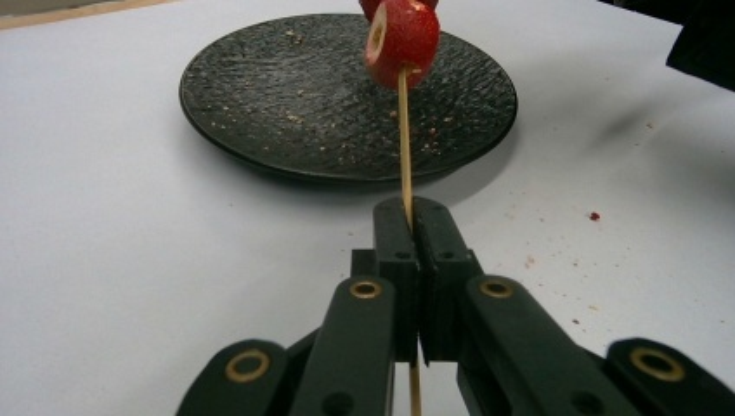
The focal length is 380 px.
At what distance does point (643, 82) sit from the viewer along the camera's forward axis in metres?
0.313

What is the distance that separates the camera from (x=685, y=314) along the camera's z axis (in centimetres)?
16.0

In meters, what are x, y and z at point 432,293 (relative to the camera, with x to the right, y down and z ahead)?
(0.013, 0.018, 0.077)

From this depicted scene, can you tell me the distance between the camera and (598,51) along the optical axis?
0.354 metres

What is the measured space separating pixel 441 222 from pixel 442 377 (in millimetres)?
68

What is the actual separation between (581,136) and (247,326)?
0.782 ft

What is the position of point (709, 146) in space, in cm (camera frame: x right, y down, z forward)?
(23.0, -4.2, 25.1)

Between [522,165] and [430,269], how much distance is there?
17.2cm

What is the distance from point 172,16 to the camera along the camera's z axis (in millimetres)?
350

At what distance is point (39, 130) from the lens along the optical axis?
0.220m

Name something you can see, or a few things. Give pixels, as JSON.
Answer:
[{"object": "thin wooden skewer", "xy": [403, 137]}]

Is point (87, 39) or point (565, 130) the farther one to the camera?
point (87, 39)

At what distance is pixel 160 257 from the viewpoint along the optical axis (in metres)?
0.164

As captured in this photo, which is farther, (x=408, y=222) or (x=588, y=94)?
(x=588, y=94)

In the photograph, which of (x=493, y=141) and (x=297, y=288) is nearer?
(x=297, y=288)

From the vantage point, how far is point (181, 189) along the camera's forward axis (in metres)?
0.193

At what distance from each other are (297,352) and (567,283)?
145mm

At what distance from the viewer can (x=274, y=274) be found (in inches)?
6.34
